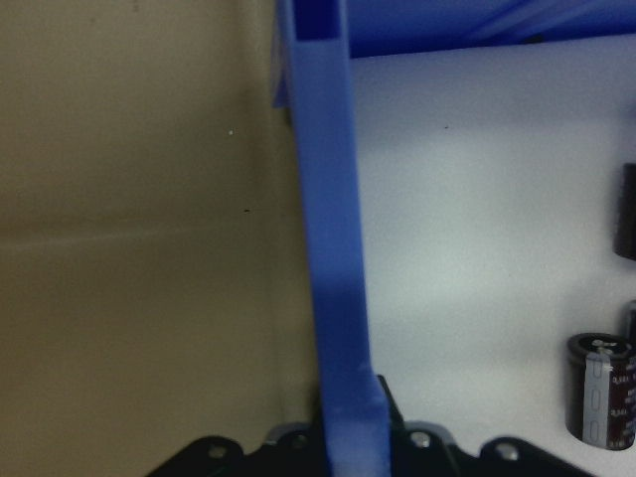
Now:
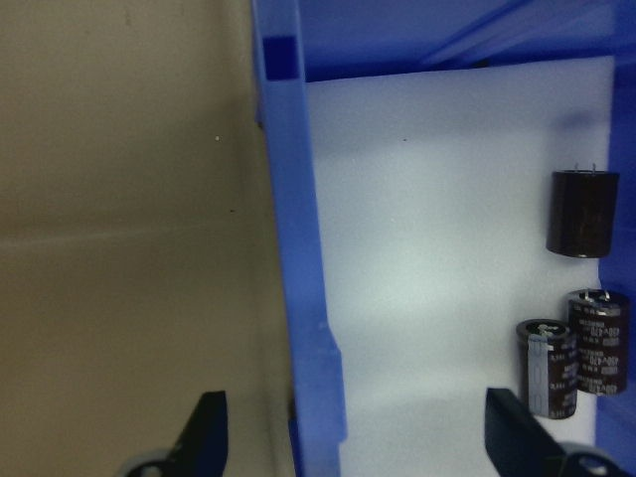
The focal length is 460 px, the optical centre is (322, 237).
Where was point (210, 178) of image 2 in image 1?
[224, 172]
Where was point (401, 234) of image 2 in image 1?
[441, 236]
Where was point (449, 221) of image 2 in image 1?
[496, 221]
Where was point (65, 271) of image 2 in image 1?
[64, 276]
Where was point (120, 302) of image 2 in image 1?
[125, 310]
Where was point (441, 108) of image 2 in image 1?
[489, 91]
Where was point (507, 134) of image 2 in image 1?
[565, 121]
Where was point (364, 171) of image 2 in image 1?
[398, 164]
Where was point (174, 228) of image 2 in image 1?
[184, 228]
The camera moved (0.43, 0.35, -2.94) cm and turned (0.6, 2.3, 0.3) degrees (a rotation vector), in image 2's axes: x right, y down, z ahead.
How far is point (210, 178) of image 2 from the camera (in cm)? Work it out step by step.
Match in image 1: (224, 172)
Lens distortion: small
Without the rotation = (224, 172) rotated by (-0.6, -2.3, -0.3) degrees = (204, 177)
Shift in x = 204 - 210 = -6 px, too small to triangulate
Depth by eye: about 25.0 cm
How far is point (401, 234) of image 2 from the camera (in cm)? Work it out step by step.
Match in image 1: (441, 236)
Lens distortion: small
Without the rotation = (441, 236) rotated by (-0.6, -2.3, -0.3) degrees = (421, 240)
Shift in x = 421 - 401 = 20 px
Pixels from centre = 421 - 322 = 99 px
Depth = (focal length * move right - pixels from centre * move ahead) / shift = (460 * 0.43 - 99 * (-2.94)) / 20 = (197.8 - (-291.06)) / 20 = 488.86 / 20 = 24.4 cm
